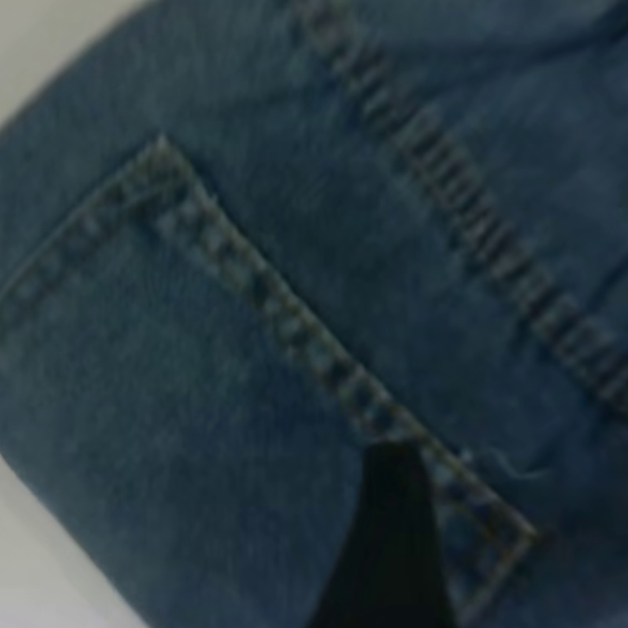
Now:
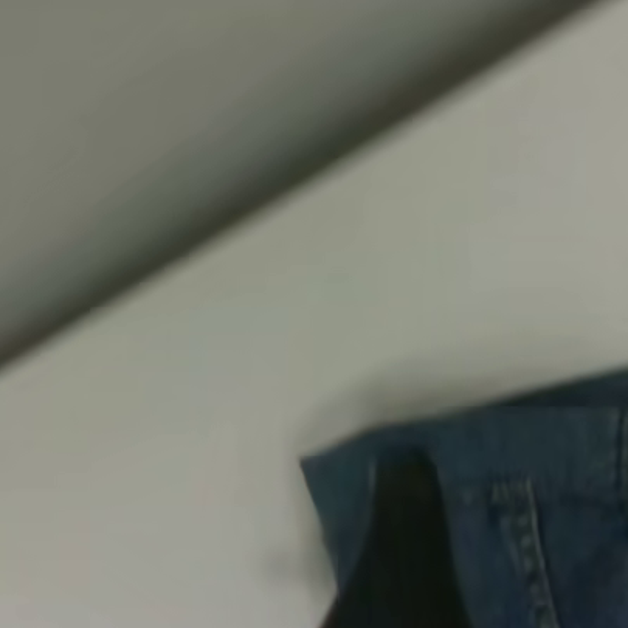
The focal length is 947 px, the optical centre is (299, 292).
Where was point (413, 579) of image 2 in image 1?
on the gripper
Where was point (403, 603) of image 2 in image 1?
on the gripper
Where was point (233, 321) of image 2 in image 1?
out of view
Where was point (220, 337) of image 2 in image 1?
out of view
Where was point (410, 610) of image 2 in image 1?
on the gripper
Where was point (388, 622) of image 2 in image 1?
on the gripper
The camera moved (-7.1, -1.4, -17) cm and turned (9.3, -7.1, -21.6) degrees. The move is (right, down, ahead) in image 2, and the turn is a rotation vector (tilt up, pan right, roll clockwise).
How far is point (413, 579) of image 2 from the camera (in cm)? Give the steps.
In image 1: it moves with the camera, so can't triangulate
Estimated depth ≈ 9.2 cm
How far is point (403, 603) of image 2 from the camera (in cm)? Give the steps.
In image 1: it moves with the camera, so can't triangulate
Estimated depth ≈ 8.8 cm
